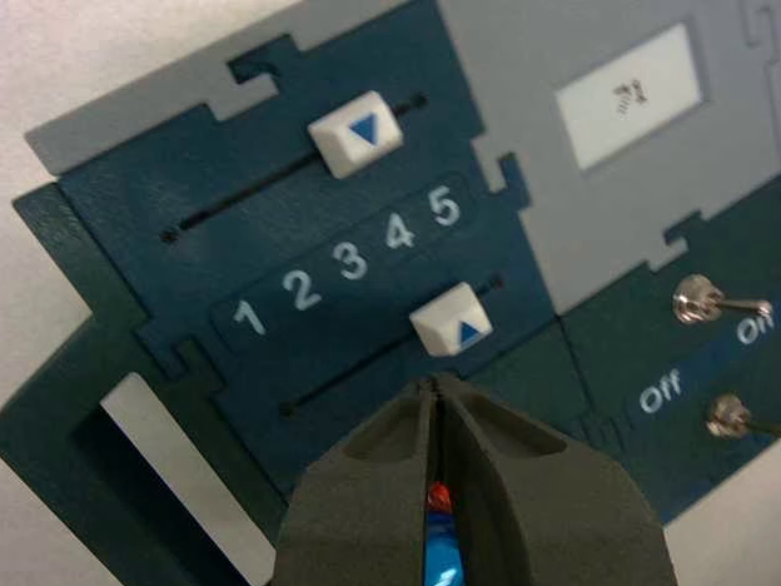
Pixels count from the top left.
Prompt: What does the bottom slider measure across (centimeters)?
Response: Roughly 1.9 cm

